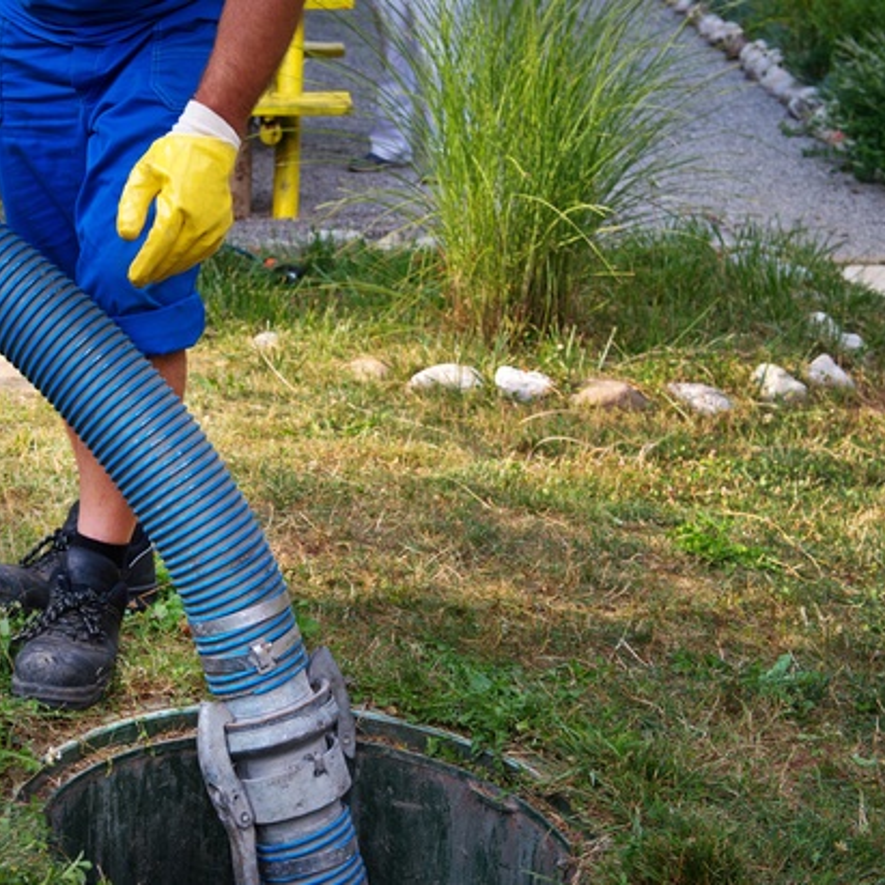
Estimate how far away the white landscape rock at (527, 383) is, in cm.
423.4
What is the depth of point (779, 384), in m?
4.293
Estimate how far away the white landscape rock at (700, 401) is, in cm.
421.1
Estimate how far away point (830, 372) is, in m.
4.406
